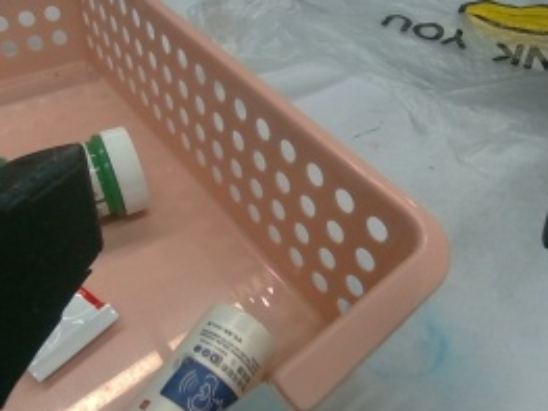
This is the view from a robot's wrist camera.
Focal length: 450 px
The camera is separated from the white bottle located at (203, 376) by 14.5 centimetres.
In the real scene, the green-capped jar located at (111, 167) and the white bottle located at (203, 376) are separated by 10.0 centimetres, point to point.
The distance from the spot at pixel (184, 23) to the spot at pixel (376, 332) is 15.5 centimetres.
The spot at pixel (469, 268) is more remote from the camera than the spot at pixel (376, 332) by 11.6 centimetres.
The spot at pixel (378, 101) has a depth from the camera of 30.9 centimetres.
